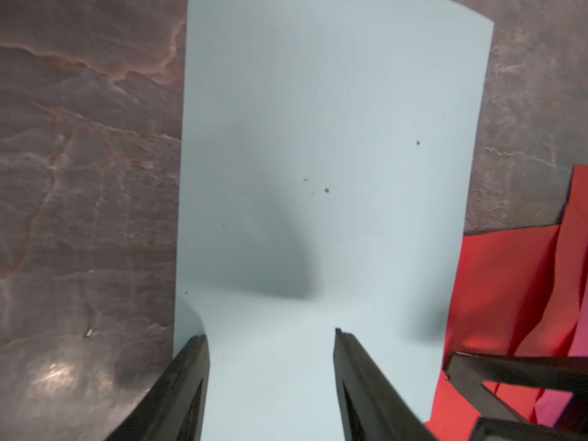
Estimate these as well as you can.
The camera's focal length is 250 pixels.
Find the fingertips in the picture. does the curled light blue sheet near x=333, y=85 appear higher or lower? Higher.
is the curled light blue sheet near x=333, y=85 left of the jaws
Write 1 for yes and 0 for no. 0
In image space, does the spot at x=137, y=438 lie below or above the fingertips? Below.
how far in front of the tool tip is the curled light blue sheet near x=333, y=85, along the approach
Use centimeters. Approx. 5.0 cm.
